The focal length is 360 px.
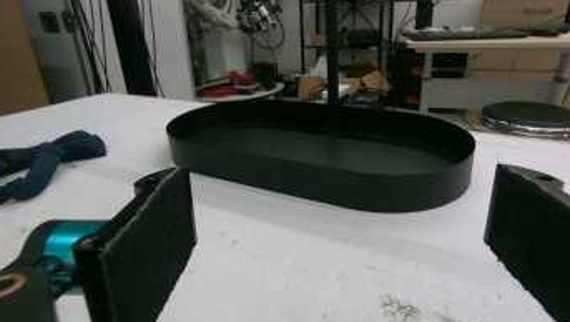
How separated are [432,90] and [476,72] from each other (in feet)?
2.716

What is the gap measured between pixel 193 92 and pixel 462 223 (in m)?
2.473

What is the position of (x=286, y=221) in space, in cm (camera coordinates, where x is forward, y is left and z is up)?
(24.5, -0.2, -4.1)

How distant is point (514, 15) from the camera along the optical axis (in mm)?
1992

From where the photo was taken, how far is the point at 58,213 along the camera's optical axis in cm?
27.6

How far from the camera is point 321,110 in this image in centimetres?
41.1

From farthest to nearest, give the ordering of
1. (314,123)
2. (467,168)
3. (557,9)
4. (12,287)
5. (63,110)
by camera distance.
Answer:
(557,9)
(63,110)
(314,123)
(467,168)
(12,287)

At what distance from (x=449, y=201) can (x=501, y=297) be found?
0.307ft

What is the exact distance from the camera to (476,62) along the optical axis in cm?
233.8

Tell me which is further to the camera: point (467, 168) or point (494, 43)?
point (494, 43)

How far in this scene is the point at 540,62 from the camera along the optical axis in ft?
7.015

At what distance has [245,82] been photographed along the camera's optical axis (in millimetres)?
2876

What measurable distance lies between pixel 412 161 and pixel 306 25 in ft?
9.764

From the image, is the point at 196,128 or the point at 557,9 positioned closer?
the point at 196,128

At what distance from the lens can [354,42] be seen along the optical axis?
273.1cm

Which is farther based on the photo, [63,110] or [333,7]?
[63,110]

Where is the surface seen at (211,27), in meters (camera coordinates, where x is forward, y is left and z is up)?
(2.776, 0.546, 1.007)

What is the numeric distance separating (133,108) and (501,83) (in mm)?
1676

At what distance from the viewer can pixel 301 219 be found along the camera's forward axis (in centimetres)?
24.6

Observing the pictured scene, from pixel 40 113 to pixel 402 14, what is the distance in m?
2.880

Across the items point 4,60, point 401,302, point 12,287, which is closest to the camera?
point 12,287

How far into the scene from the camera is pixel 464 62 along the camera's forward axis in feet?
7.915

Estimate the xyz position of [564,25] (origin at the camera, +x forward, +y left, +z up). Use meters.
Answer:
(1.390, -1.112, 0.539)
